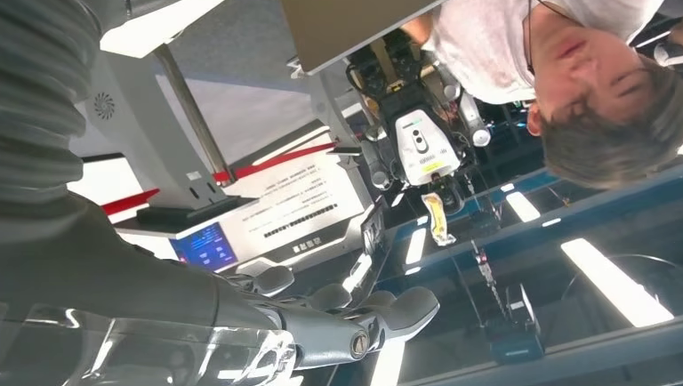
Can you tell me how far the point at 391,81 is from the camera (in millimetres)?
2034

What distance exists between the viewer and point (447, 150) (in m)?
1.950

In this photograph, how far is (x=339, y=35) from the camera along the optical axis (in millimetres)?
258

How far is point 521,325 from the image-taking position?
205.4 cm

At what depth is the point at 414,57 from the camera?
1.995 metres

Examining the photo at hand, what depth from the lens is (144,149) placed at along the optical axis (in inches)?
47.60

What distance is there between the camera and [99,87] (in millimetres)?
1200

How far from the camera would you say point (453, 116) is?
2.083 metres

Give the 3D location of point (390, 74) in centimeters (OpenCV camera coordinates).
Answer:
(25.9, -62.4, 203.9)

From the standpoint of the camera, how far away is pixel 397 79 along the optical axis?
2031 millimetres
